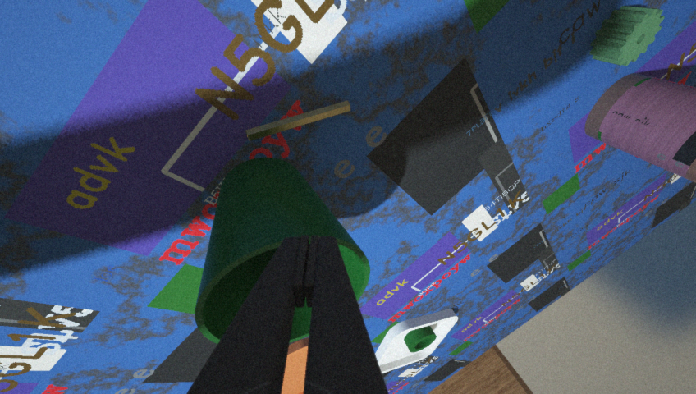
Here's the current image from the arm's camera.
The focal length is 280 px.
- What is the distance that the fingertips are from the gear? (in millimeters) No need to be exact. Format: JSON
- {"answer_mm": 295}
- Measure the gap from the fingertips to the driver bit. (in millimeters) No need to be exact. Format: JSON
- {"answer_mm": 109}
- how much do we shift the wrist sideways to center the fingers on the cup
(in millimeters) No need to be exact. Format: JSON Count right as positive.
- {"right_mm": -26}
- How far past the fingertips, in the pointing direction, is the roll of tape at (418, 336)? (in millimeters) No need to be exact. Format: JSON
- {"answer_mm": 201}
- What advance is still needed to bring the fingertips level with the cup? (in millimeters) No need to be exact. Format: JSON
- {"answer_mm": 30}
